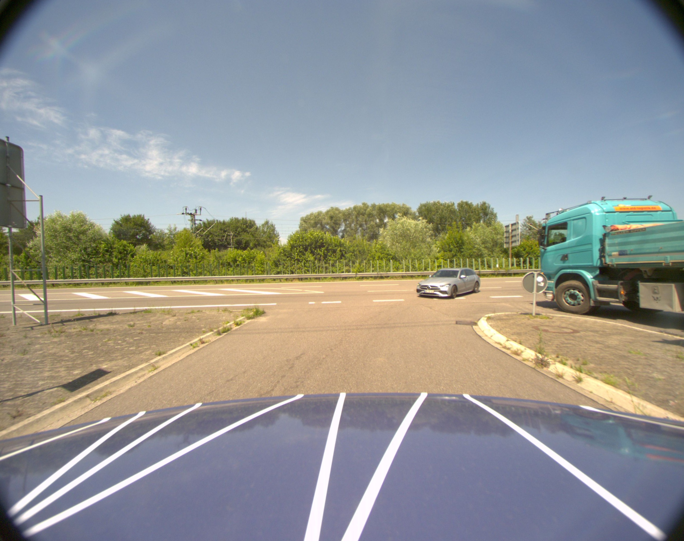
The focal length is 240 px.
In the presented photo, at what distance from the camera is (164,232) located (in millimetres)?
60413

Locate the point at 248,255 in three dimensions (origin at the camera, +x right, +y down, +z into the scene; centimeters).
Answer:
(-1008, -186, 2555)

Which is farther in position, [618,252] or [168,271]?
[168,271]

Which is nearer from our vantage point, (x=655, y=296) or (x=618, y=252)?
(x=655, y=296)

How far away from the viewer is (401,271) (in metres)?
25.0

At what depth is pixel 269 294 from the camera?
1525 cm

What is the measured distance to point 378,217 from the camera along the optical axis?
63051 millimetres

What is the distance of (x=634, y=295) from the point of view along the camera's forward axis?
6.21m

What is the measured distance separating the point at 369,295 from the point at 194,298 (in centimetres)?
1033

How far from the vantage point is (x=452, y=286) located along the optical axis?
1176 centimetres

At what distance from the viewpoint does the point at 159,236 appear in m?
59.2

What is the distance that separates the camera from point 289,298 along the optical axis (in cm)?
1368

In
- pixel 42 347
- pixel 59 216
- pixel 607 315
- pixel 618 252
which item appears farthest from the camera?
pixel 59 216

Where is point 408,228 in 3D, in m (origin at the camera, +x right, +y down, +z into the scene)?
(7.15, -4.94, 26.40)

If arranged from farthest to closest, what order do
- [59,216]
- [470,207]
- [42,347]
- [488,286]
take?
[470,207]
[59,216]
[488,286]
[42,347]

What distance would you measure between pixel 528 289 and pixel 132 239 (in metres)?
66.8

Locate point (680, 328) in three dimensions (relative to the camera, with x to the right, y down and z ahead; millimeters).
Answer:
(8453, 1387, 6015)

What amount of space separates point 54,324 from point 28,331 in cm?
96

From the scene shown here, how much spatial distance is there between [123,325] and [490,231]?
35502mm

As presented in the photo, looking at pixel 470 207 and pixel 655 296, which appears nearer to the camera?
pixel 655 296

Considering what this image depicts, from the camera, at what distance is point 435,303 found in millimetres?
11070

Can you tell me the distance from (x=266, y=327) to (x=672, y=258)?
9866 millimetres

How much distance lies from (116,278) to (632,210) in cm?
3520
